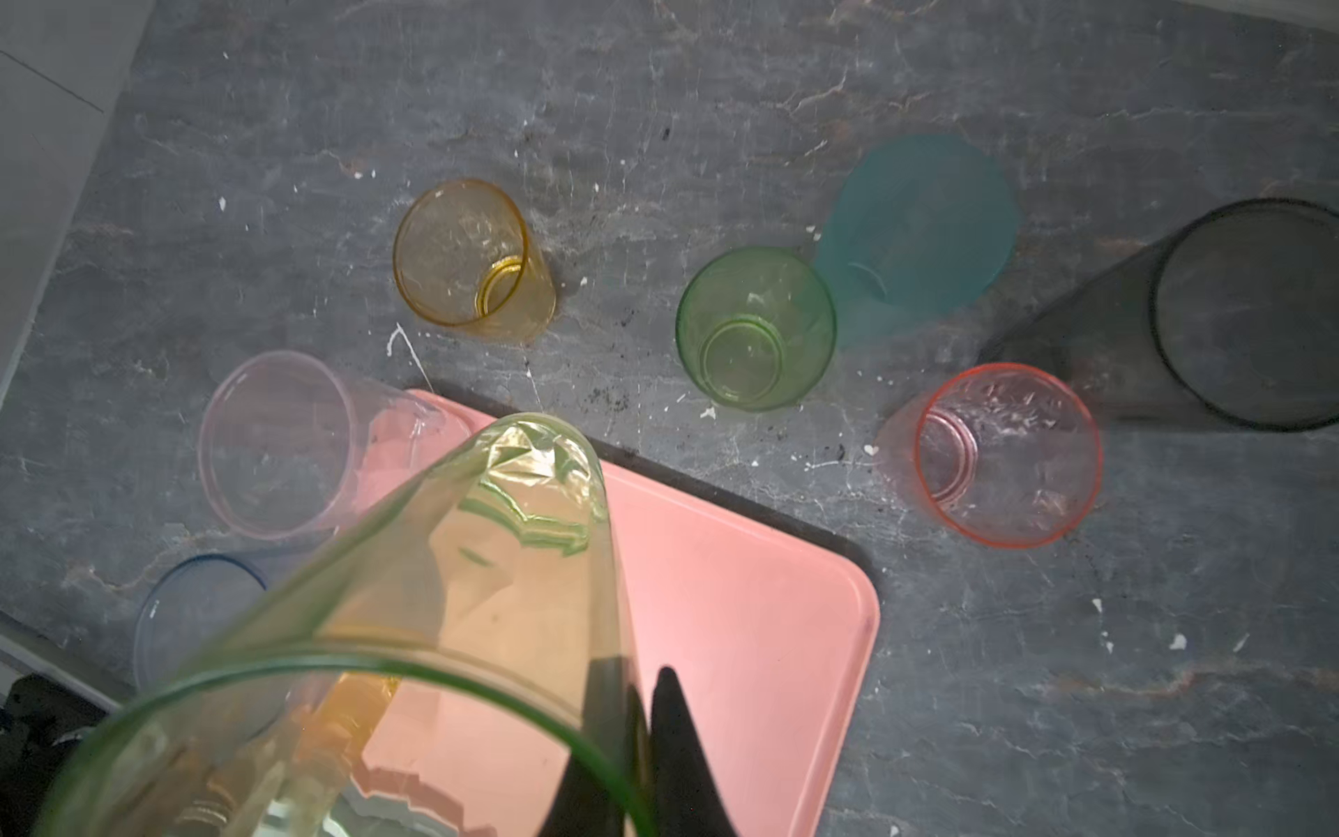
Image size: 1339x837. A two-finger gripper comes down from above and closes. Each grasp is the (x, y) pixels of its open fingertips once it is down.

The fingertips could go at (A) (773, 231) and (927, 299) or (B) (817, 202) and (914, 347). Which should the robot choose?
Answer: B

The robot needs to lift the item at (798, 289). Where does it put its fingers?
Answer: [[824, 184], [870, 348]]

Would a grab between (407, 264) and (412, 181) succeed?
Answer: No

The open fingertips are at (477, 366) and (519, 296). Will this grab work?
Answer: No

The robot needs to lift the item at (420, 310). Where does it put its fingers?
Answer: [[507, 349], [523, 201]]

